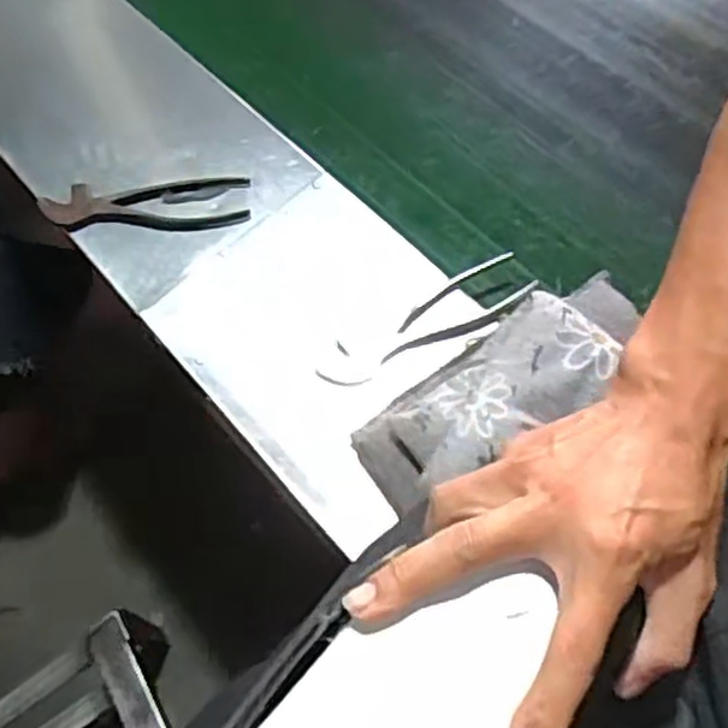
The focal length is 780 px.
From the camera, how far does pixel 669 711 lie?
425 millimetres

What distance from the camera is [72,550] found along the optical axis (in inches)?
50.50

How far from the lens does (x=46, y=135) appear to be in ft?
2.469

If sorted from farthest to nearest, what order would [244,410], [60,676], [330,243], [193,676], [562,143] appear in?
[193,676] > [60,676] > [562,143] > [330,243] > [244,410]

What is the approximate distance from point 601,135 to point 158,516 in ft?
2.978

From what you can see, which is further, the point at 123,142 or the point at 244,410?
the point at 123,142

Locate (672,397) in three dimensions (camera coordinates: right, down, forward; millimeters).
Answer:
(147, 13, 397)

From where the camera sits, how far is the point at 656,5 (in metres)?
0.854

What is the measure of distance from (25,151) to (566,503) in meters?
0.621

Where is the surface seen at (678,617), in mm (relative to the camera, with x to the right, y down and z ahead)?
(140, 110, 391)

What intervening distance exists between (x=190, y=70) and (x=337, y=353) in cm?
36.7

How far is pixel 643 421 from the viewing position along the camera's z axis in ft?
1.305

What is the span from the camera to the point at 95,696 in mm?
1018

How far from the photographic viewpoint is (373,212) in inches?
28.75

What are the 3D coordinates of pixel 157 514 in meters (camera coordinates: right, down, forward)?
(-0.336, 0.232, 1.310)

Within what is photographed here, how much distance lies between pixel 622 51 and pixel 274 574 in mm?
914

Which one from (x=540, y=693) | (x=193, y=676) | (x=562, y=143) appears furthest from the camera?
(x=193, y=676)

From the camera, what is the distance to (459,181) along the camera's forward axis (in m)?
0.768

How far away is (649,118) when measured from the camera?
791 mm

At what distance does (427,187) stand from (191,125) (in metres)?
0.251

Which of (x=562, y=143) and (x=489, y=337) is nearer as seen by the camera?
(x=489, y=337)

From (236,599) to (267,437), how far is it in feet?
2.340

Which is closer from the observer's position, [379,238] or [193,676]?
[379,238]
